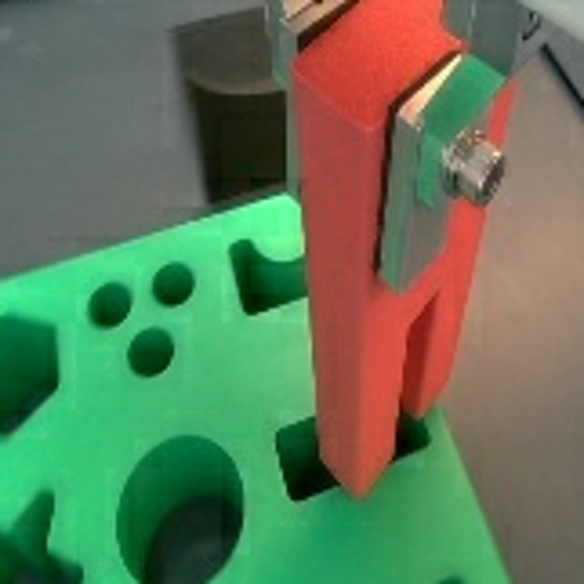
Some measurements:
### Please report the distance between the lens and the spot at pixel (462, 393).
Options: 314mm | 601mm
314mm

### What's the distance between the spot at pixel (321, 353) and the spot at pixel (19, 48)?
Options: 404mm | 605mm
404mm

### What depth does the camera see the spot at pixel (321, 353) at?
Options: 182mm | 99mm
182mm

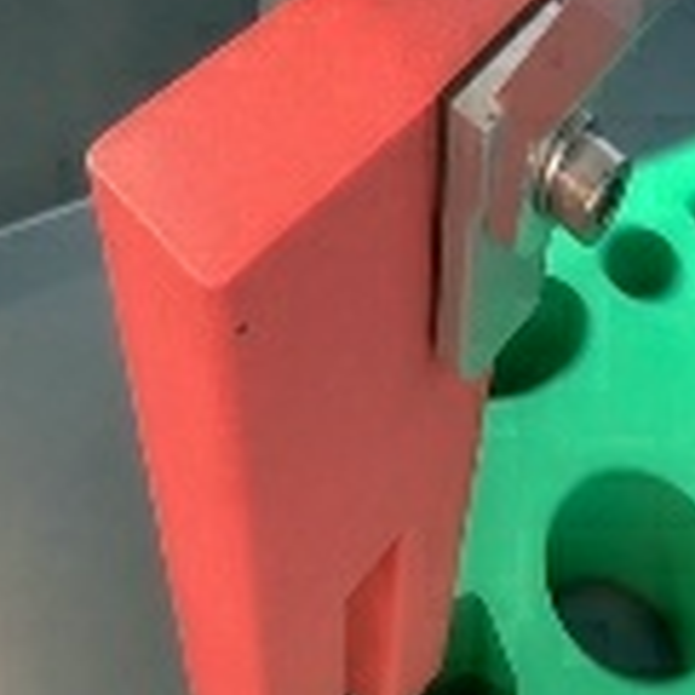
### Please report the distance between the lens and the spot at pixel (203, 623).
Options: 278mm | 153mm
153mm

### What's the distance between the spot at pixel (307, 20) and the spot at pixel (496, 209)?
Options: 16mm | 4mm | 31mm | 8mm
31mm

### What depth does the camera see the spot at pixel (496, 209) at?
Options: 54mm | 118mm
118mm

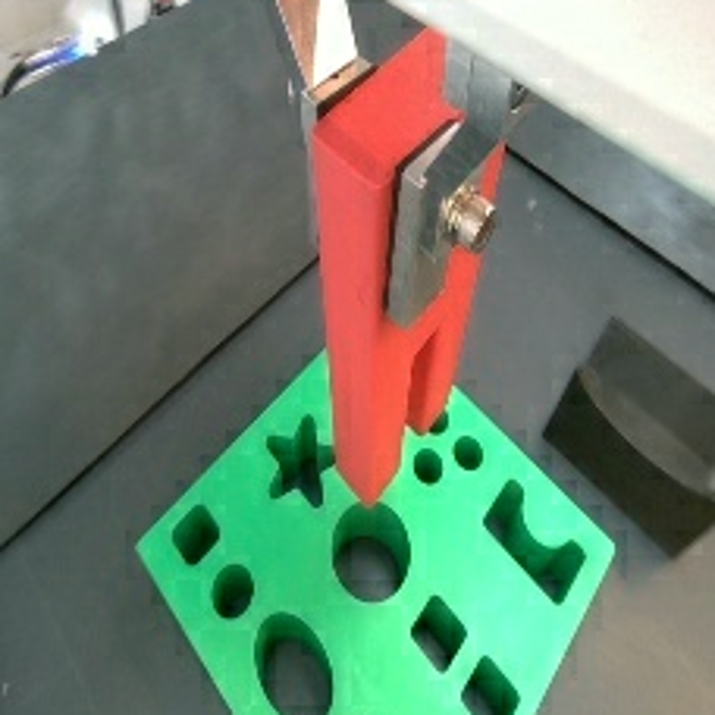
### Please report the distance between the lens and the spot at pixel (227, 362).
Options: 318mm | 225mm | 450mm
450mm

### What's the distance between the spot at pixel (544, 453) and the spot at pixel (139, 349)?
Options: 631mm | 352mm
352mm

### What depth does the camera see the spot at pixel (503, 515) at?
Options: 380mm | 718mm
380mm

